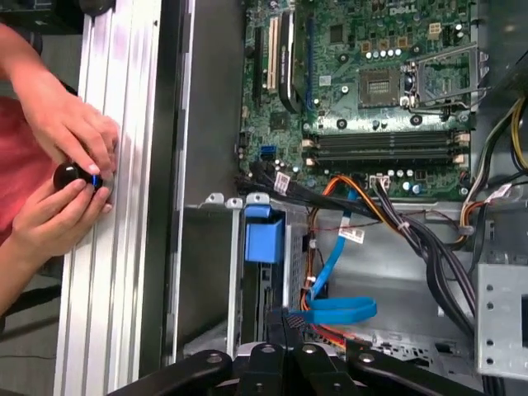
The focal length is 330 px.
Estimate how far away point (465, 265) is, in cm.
26.8
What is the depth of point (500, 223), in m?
0.243
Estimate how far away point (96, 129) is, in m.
0.464
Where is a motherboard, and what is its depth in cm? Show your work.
Location: (360, 87)
Opposite edges: (243, 88), (471, 102)
Apparent span = sqrt((471 - 243)^2 + (102 - 88)^2) = 228 px
Physical span ≈ 25.0 cm
Depth = focal length * physical span / apparent span = 330 * 25.0 / 228 = 36.2 cm
